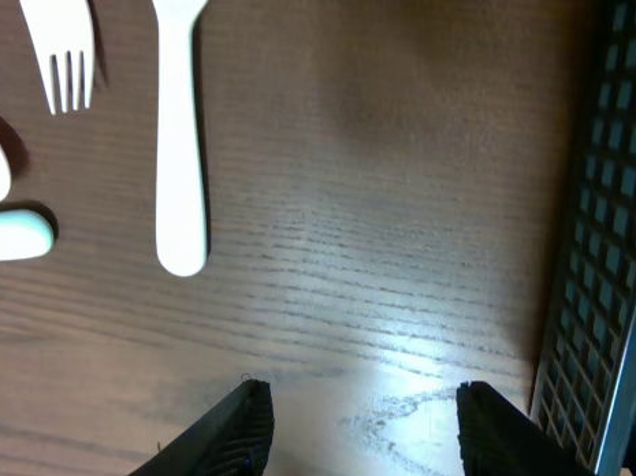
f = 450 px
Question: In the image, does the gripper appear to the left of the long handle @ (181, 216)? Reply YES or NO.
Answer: NO

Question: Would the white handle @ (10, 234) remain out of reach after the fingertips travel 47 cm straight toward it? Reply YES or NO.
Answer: NO

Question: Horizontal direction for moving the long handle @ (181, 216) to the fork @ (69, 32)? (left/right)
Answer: left

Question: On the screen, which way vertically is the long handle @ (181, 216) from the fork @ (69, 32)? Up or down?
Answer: down

